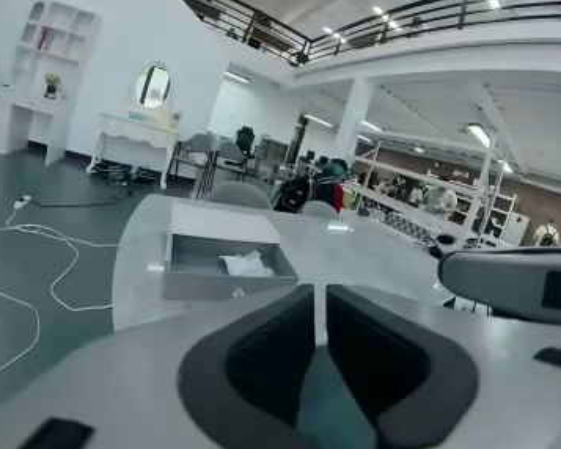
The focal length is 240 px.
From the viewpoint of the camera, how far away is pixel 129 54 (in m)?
2.342

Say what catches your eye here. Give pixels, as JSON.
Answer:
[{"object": "box", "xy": [216, 270]}]

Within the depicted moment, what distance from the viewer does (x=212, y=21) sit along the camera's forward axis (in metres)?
3.696

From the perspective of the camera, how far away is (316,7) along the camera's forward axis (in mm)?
3866

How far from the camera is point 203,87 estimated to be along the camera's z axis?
295.6cm

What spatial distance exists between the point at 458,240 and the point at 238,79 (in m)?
5.522

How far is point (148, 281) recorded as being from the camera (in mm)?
423

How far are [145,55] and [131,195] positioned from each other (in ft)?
5.977

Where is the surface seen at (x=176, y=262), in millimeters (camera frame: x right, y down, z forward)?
(-206, 81, 475)

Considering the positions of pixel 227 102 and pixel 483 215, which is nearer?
pixel 483 215

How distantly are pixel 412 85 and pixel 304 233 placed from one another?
3617mm

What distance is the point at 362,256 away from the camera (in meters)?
0.816

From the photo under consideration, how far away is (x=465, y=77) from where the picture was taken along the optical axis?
1.724 metres

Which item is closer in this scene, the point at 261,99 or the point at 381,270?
the point at 381,270

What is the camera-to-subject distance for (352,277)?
0.654 m

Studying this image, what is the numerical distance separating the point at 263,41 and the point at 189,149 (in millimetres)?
3373

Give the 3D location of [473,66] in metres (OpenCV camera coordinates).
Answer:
(1.877, -1.478, 1.507)

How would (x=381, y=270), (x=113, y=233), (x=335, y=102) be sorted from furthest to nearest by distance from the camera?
1. (x=335, y=102)
2. (x=113, y=233)
3. (x=381, y=270)
